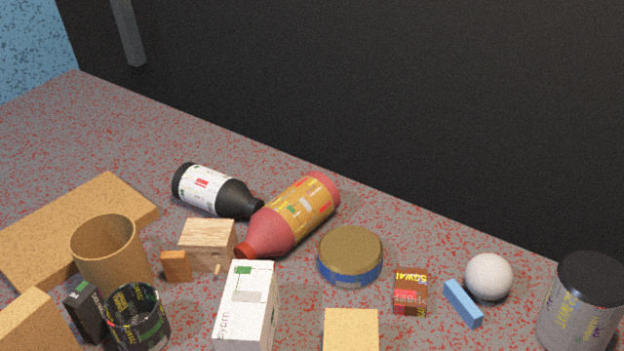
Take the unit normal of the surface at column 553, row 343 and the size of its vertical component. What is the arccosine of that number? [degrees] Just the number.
90

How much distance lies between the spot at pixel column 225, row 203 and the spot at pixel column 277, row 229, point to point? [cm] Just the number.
10

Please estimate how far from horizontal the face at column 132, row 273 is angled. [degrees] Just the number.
90

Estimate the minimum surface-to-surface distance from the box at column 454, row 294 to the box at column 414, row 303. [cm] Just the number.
2

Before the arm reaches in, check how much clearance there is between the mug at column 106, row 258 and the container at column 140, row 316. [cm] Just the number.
2

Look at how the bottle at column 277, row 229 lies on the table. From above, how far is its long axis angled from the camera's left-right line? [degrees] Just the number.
49

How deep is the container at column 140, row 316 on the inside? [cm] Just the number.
6

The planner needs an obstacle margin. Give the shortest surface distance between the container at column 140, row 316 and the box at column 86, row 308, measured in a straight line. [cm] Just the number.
1

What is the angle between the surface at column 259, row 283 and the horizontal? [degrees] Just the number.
0

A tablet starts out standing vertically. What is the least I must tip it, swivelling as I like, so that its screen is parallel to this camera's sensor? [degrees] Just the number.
40

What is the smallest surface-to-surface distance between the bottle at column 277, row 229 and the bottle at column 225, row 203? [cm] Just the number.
1

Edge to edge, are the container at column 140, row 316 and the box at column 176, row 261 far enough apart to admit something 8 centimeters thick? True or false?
False.

